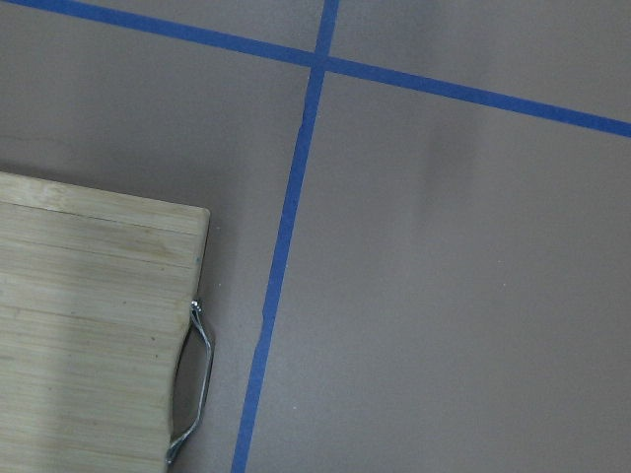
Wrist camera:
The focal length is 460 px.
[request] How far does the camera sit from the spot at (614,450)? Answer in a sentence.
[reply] From the viewpoint of this photo, the spot at (614,450) is 35.2 cm away.
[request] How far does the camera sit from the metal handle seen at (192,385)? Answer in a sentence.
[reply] From the viewpoint of this photo, the metal handle seen at (192,385) is 32.7 cm away.
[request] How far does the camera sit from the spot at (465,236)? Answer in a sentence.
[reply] From the viewpoint of this photo, the spot at (465,236) is 33.6 cm away.
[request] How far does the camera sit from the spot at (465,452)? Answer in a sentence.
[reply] From the viewpoint of this photo, the spot at (465,452) is 34.4 cm away.
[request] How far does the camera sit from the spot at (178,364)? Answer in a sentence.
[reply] From the viewpoint of this photo, the spot at (178,364) is 32.5 cm away.
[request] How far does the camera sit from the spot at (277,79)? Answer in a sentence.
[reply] From the viewpoint of this photo, the spot at (277,79) is 32.2 cm away.
